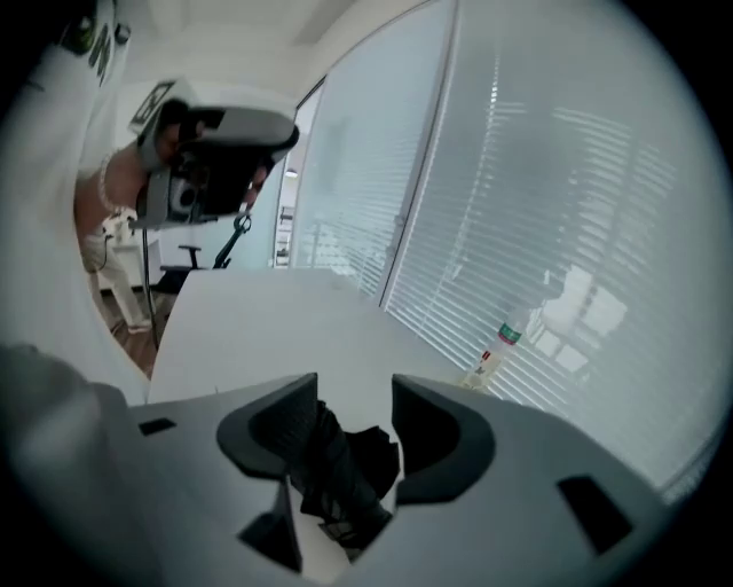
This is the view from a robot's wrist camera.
The vector from point column 375, row 361 to the pale table near column 252, row 321 has a length of 315mm.
Taking depth into account, point column 522, row 313 and point column 513, row 208 are 237mm apart.
Comparing how far point column 375, row 361 and point column 417, row 179 are from the camera, the nearer is point column 375, row 361.
The range from the camera to the pale table near column 252, row 321 is 383mm.
Given point column 387, row 249 and point column 513, row 208, the farther one from the lens is point column 387, row 249.
Relative to point column 522, row 313, point column 351, row 297 is further back by 359mm.
In the real scene, point column 351, row 297 and point column 417, row 179 are separated by 455mm, point to point.
In camera coordinates, point column 497, row 159 has a depth of 295mm.
